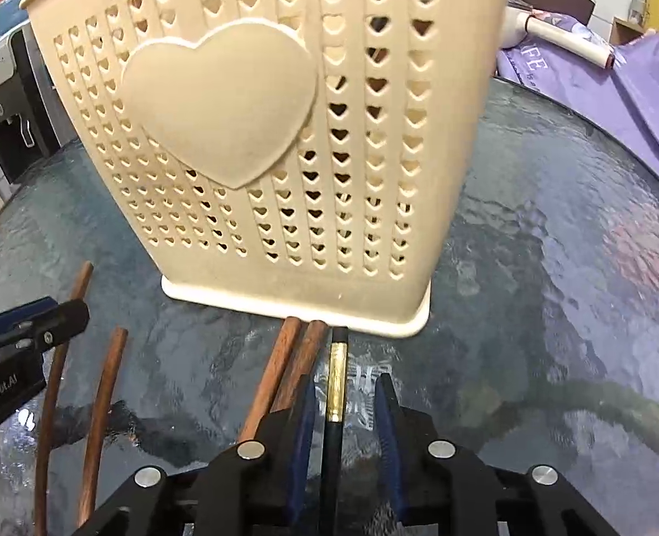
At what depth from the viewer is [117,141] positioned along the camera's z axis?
9.2cm

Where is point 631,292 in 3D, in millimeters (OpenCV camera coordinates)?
(184, 11, 149)

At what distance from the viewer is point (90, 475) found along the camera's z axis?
0.101 metres

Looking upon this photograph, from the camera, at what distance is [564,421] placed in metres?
0.109

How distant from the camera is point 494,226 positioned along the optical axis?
0.188m

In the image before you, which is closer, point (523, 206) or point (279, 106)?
point (279, 106)

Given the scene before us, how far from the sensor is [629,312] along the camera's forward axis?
14.0 cm

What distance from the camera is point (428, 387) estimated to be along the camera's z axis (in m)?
0.126

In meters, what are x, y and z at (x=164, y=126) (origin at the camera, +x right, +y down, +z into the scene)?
(-0.047, -0.041, 0.084)

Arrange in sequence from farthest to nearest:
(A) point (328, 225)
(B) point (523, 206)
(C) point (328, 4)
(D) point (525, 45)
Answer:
(D) point (525, 45) → (B) point (523, 206) → (A) point (328, 225) → (C) point (328, 4)

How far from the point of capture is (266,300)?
0.482ft

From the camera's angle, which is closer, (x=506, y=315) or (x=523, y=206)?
(x=506, y=315)

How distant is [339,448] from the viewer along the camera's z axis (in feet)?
0.365

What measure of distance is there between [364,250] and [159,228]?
81 millimetres

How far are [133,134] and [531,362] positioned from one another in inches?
6.92

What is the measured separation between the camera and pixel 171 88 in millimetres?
74

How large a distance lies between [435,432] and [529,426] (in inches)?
2.37

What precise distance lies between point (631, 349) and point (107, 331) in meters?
0.278

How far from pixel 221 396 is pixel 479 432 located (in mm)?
104

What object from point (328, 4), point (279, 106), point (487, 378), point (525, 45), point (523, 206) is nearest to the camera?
point (328, 4)

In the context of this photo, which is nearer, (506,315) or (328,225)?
(328,225)

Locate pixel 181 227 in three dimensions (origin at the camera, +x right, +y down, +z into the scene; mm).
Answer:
(-57, -16, 125)

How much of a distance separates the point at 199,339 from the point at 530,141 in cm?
31.4
